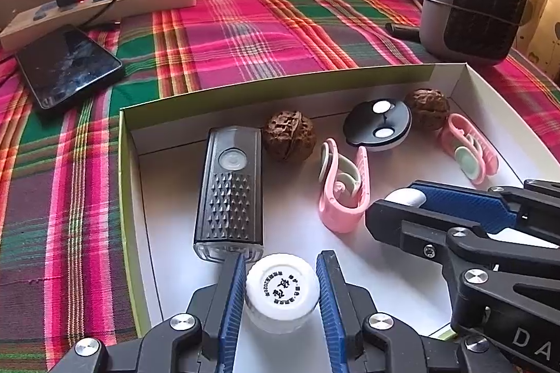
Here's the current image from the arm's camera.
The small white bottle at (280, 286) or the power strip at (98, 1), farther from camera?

the power strip

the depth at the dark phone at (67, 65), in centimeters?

21.8 cm

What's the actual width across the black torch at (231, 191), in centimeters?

2.6 cm

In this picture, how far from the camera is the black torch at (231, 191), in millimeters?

134 mm

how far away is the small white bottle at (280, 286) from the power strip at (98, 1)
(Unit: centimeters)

35.8 cm

